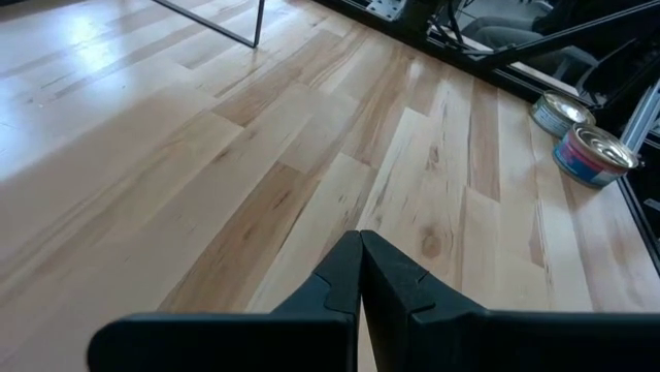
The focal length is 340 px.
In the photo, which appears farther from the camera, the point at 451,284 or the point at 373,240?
the point at 451,284

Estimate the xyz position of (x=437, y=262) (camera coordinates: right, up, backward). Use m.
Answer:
(0.088, -0.062, -0.278)

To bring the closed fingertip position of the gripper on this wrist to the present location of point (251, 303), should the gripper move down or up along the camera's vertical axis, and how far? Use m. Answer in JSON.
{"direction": "down", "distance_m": 0.054}

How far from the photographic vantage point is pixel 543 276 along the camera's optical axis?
11.91 inches

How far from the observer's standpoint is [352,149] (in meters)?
0.34

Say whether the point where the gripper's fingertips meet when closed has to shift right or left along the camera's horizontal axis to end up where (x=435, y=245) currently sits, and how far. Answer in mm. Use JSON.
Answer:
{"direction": "right", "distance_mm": 80}

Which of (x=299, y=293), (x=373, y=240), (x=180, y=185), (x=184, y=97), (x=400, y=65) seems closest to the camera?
(x=299, y=293)

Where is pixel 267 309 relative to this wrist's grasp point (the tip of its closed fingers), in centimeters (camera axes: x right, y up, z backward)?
(-5.1, -5.8, -10.3)

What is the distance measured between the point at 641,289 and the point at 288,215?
1.171ft

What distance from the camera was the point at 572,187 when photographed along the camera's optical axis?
42.3 centimetres

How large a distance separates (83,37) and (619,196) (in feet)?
2.19

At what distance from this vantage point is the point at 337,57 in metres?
0.47

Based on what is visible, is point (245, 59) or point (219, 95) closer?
point (219, 95)

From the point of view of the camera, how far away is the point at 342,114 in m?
0.38

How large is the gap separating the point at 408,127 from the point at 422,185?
9.5cm

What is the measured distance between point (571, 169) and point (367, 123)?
11.09 inches

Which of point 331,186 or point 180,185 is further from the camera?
point 331,186

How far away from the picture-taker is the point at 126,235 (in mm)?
217

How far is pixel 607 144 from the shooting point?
1.440 feet

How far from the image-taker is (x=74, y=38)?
1.090 feet

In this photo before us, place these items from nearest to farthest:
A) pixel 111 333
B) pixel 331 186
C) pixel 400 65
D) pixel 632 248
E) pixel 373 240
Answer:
pixel 111 333, pixel 373 240, pixel 331 186, pixel 632 248, pixel 400 65

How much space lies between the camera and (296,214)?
0.880 feet

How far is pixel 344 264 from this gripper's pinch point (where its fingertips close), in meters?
0.03

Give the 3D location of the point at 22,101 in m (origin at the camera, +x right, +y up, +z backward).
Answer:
(-0.246, 0.069, -0.263)

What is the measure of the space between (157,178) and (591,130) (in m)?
0.54

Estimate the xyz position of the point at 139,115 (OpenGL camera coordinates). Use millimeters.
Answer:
(-168, 64, -290)

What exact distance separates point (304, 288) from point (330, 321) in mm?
33
